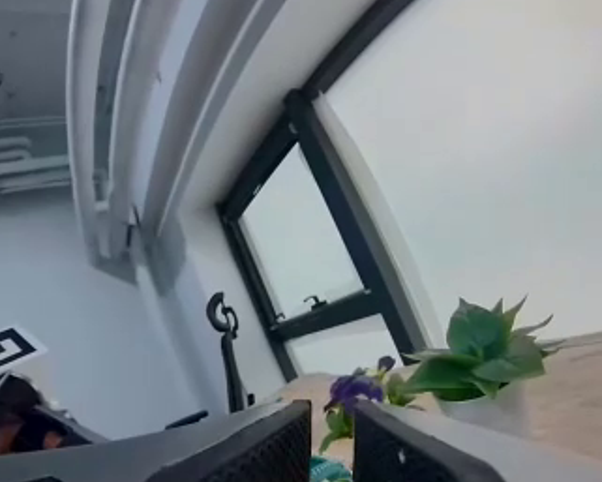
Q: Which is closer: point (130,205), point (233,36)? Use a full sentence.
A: Comparing point (130,205) and point (233,36), the smaller distance from the camera belongs to point (233,36).
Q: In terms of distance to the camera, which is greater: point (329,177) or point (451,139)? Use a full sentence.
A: Comparing how far point (329,177) and point (451,139) are from the camera, the farther is point (329,177).
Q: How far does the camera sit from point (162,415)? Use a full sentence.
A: Along the camera's viewing axis, point (162,415) is 185.1 centimeters out.
